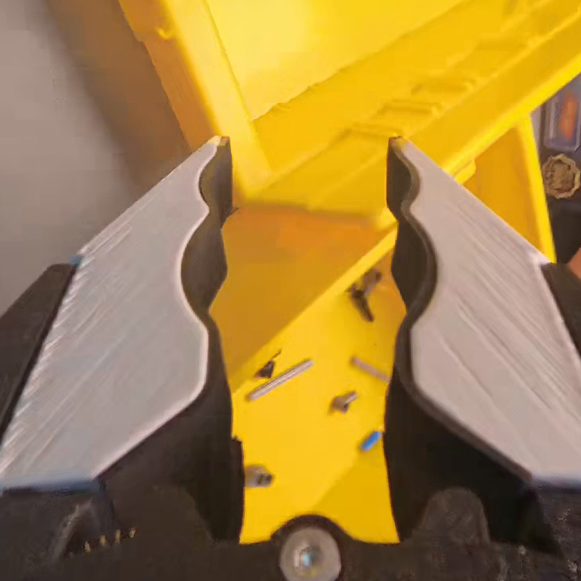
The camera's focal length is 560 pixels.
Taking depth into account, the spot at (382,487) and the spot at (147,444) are 29.2 cm apart.
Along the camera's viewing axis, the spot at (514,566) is 5.5 cm out.
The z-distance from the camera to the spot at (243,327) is 16.0 cm.
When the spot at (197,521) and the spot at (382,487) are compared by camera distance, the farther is the spot at (382,487).
